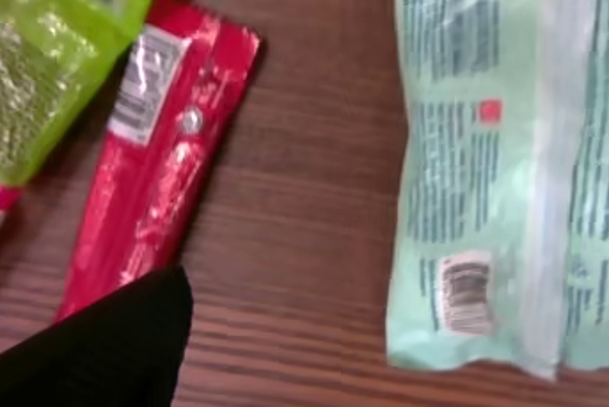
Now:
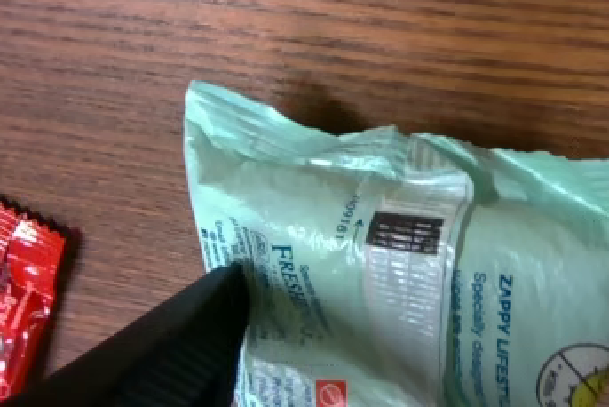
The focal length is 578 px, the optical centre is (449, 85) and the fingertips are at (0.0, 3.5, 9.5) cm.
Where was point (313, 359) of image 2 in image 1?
[478, 87]
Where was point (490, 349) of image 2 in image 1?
out of view
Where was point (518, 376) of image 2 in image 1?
out of view
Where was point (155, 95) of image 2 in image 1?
out of view
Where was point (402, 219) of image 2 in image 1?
out of view
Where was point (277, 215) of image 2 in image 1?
out of view
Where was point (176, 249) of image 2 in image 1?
[341, 52]
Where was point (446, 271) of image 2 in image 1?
out of view
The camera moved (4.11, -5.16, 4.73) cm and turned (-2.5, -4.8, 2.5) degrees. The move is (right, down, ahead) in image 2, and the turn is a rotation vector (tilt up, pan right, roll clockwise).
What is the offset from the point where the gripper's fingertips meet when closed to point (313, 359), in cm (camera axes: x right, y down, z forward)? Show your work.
Match in image 1: (478, 87)
Lens distortion: small
Without the rotation = (478, 87) rotated by (2.5, 4.8, -2.5) degrees = (526, 59)
Parallax in y = 59 - 359 = -300 px
Pixels from centre = 59 - 85 = -26 px
Depth = (focal length * move down - pixels from centre * move ahead) / parallax = (578 * (-5.16) - (-26) * 4.73) / (-300) = (-2982.48 - (-122.98)) / (-300) = -2859.5 / (-300) = 9.5 cm
Right of the camera = (x - centre x) * depth / focal length = (313 - 449) * 9.5 / 578 = -2.2 cm
Down from the camera = (y - centre y) * depth / focal length = (359 - 85) * 9.5 / 578 = 4.5 cm
From the fingertips = (right, down, depth) - fingertips = (-2.2, 4.5, 9.5) - (0.0, 3.5, 9.5) = (-2.2, 1.0, 0.0) cm
Between the fingers? maybe
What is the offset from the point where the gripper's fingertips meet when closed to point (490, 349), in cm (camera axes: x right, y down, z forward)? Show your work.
Match in image 1: out of view, so can't triangulate
Estimated depth ~ 7.9 cm
Right of the camera = (x - centre x) * depth / focal length = (490 - 449) * 7.9 / 578 = 0.6 cm
Down from the camera = (y - centre y) * depth / focal length = (349 - 85) * 7.9 / 578 = 3.6 cm
From the fingertips = (right, down, depth) - fingertips = (0.6, 3.6, 7.9) - (0.0, 3.5, 9.5) = (0.6, 0.1, -1.6) cm
Between the fingers? yes
